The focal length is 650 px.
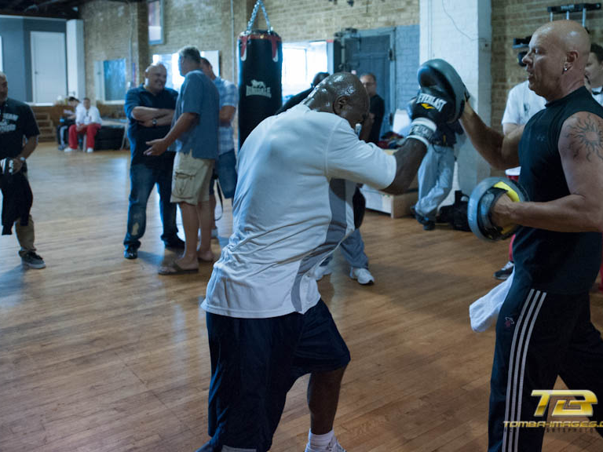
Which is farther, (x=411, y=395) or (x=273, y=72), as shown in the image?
(x=273, y=72)

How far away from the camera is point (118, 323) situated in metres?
3.67

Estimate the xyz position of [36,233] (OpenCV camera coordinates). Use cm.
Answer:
(-244, 7, 598)

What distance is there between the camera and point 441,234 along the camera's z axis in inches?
235

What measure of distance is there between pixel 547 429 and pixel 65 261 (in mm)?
3733

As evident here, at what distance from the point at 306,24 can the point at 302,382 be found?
8413mm

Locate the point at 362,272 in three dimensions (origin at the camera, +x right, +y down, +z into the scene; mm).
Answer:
(415, 319, 4439)

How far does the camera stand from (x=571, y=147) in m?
1.79

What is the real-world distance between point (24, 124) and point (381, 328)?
2910 millimetres

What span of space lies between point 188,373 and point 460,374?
1263mm

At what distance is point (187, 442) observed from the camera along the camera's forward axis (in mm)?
2407

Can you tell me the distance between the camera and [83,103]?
1440cm

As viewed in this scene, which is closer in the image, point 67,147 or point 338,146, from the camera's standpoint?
point 338,146

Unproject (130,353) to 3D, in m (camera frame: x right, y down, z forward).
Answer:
(-0.85, 0.64, 3.25)

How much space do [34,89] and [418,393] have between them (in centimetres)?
1895

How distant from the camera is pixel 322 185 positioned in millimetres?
1810

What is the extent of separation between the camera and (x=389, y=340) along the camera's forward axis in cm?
343

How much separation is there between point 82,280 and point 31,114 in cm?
123

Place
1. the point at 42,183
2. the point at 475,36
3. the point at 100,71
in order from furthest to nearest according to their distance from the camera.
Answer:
the point at 100,71 > the point at 42,183 > the point at 475,36

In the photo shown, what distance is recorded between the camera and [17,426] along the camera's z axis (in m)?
2.52

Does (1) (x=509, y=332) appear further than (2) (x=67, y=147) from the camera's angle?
No

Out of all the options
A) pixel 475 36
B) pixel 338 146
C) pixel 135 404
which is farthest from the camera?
pixel 475 36

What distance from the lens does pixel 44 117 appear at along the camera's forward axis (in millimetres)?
17234
